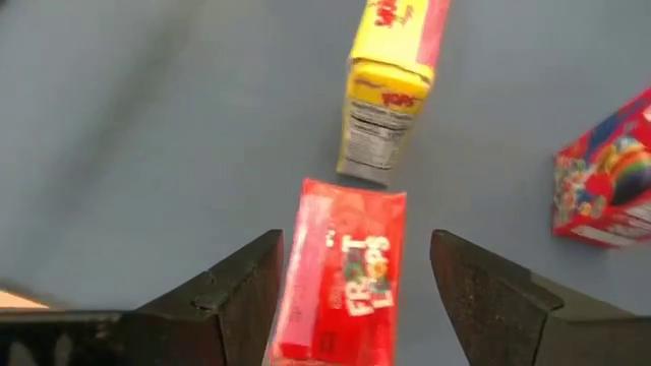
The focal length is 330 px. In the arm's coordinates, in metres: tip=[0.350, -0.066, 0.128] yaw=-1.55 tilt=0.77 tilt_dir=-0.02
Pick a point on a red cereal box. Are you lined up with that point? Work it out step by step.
Red cereal box: pixel (346, 275)
Spot straight below the gripper: (353, 256)
Gap right in the image ≈ -0.003 m
Gap up in the image ≈ -0.007 m
Image right, in the arm's axes = (cos(yaw), sin(yaw)) = (cos(-1.55), sin(-1.55)) = (0.021, -1.000)
Image up, in the arm's axes = (-sin(yaw), cos(yaw)) = (1.000, 0.021)
Move = gap right · image right + gap up · image up = -0.003 · (0.021, -1.000) + (-0.007) · (1.000, 0.021) = (-0.007, 0.003) m
Goal = tip + move = (0.350, -0.066) + (-0.007, 0.003) = (0.343, -0.063) m
Distance to move = √((-0.007)² + 0.003²) = 0.008 m
Lined up (within 0.02 m)? 0.008 < 0.02, so yes
